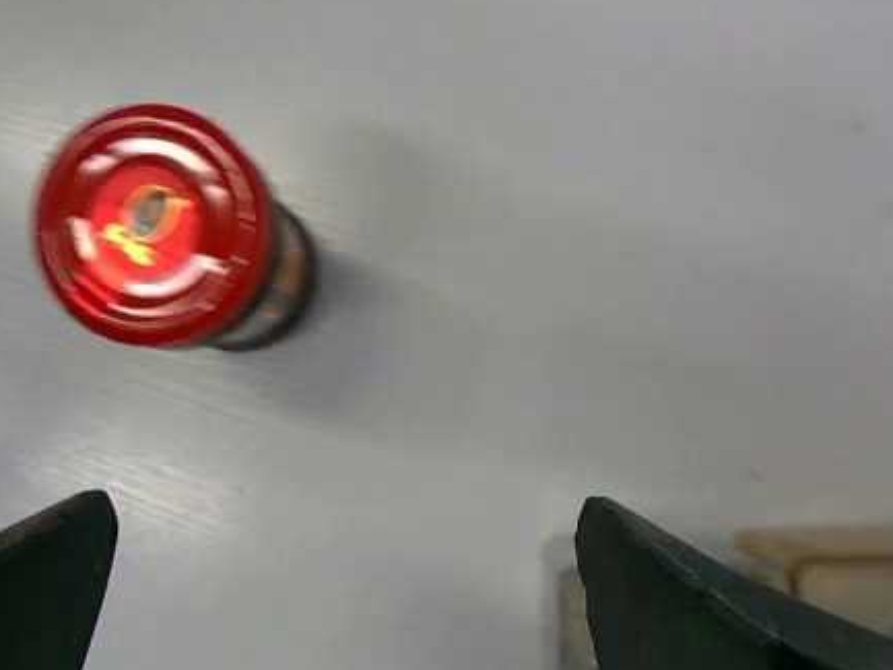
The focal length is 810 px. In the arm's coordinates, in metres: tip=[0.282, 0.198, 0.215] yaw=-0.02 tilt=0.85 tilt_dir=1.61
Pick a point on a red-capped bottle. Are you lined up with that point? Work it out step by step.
Red-capped bottle: pixel (153, 227)
Going straight down, the gripper lands at: (399, 440)
Offset right in the picture ~ -0.058 m
Offset up in the picture ~ 0.066 m
Picture right, in the arm's axes = (cos(yaw), sin(yaw)) = (cos(-0.02), sin(-0.02)) = (1.000, -0.020)
Picture up, in the arm's axes = (-sin(yaw), cos(yaw)) = (0.020, 1.000)
Move = offset right * picture right + offset up * picture up = -0.058 * (1.000, -0.020) + 0.066 * (0.020, 1.000) = (-0.057, 0.067) m
Goal = tip + move = (0.282, 0.198) + (-0.057, 0.067) = (0.225, 0.265) m
Distance to move = sqrt((-0.057)**2 + 0.067**2) = 0.088 m
Lined up (within 0.02 m)? 0.088 >= 0.02, so no
